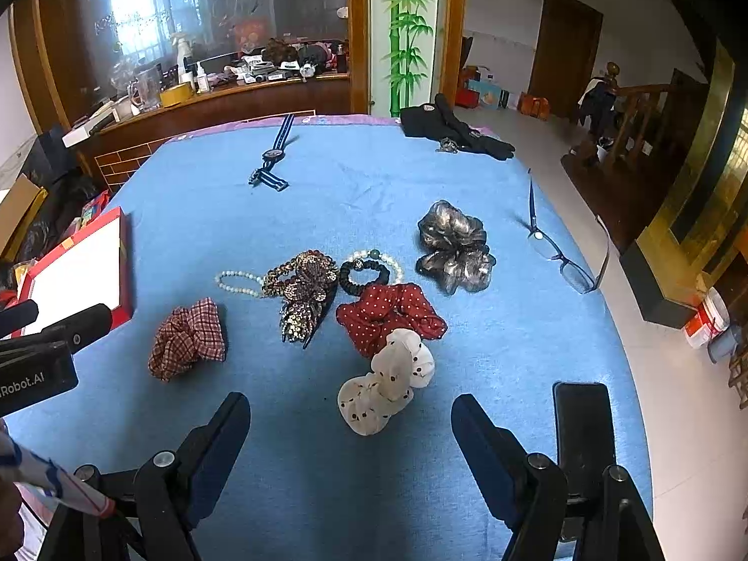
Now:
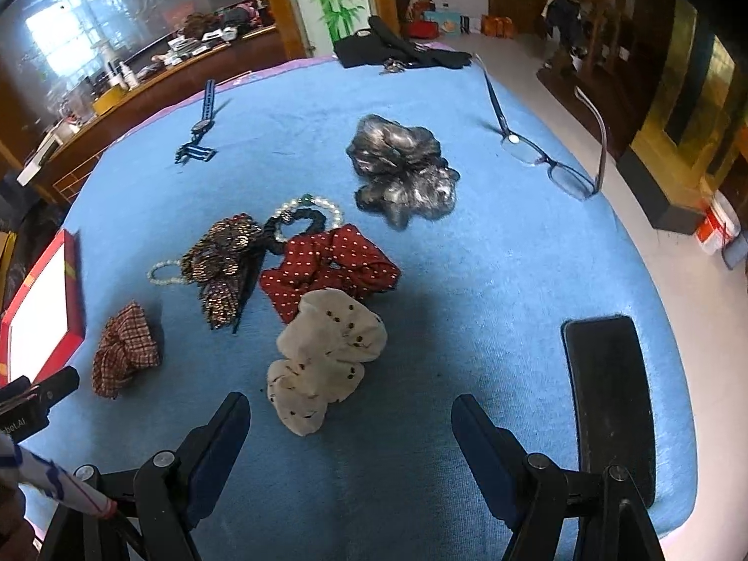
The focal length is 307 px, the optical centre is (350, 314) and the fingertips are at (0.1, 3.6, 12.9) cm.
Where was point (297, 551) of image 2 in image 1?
[336, 536]
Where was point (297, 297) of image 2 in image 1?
[370, 331]
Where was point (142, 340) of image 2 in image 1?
[214, 335]
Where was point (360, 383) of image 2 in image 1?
[409, 403]
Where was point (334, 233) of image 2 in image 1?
[402, 288]
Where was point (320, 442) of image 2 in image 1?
[371, 445]
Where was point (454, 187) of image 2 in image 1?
[491, 270]
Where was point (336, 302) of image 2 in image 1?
[412, 340]
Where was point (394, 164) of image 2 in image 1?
[451, 243]
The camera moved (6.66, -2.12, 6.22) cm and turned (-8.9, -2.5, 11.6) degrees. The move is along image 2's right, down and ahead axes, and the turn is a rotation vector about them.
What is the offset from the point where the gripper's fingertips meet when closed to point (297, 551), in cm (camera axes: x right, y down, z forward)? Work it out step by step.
Same point in image 1: (336, 536)
Lens distortion: too large to triangulate
Depth ≈ 16.4 cm
Right of the camera ≈ -3.7 cm
Down from the camera ≈ 16.5 cm
From the fingertips = (right, down, depth) − fingertips = (-3.7, 16.5, 16.4) − (0.1, 3.6, 12.9) = (-3.8, 12.9, 3.5) cm
If I closed now, would that point be between the fingertips? no
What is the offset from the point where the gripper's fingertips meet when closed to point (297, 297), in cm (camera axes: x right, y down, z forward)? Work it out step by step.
Same point in image 1: (370, 331)
Lens distortion: small
Without the rotation = (370, 331) rotated by (8.9, 2.5, -11.6) degrees = (382, 278)
Parallax in x = 382 − 297 = 85 px
Pixels from centre = 382 − 350 = 32 px
Depth = (focal length × move right − pixels from centre × move ahead) / parallax = (307 × 6.66 − 32 × 6.22) / 85 = (2044.62 − 199.04) / 85 = 1845.58 / 85 = 21.7 cm
Right of the camera = (x − centre x) × depth / focal length = (297 − 350) × 21.7 / 307 = -3.7 cm
Down from the camera = (y − centre y) × depth / focal length = (297 − 314) × 21.7 / 307 = -1.2 cm
From the fingertips = (right, down, depth) − fingertips = (-3.7, -1.2, 21.7) − (0.1, 3.6, 12.9) = (-3.8, -4.8, 8.8) cm
If I closed now, would that point be between the fingertips? no
